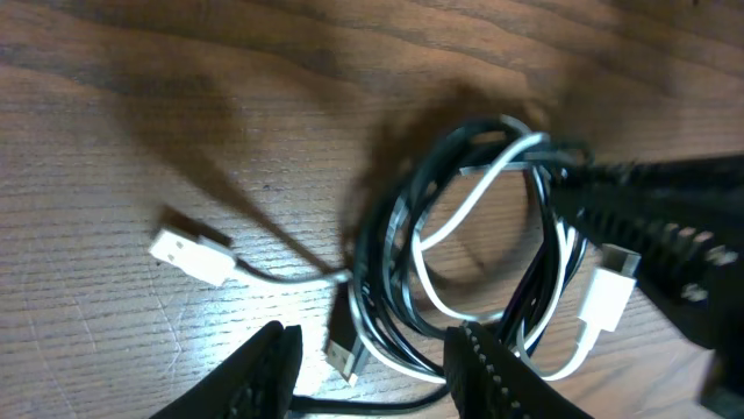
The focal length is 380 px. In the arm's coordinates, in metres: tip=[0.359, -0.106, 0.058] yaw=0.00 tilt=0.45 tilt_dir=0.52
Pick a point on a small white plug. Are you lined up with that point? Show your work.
Small white plug: at (194, 254)
Spot straight below the gripper: (309, 254)
Error right in the picture ≈ -0.043 m
Error up in the picture ≈ 0.006 m
Picture right, in the arm's axes = (cos(yaw), sin(yaw)) = (cos(0.00), sin(0.00)) = (1.000, 0.000)
Picture up, in the arm's axes = (-sin(yaw), cos(yaw)) = (0.000, 1.000)
Move = error right × picture right + error up × picture up = -0.043 × (1.000, 0.000) + 0.006 × (0.000, 1.000) = (-0.043, 0.006) m
New position = tip + move = (0.359, -0.106) + (-0.043, 0.006) = (0.316, -0.100) m
Distance to move = √((-0.043)² + 0.006²) = 0.043 m
Lined up (within 0.02 m)? 0.043 ≥ 0.02, so no
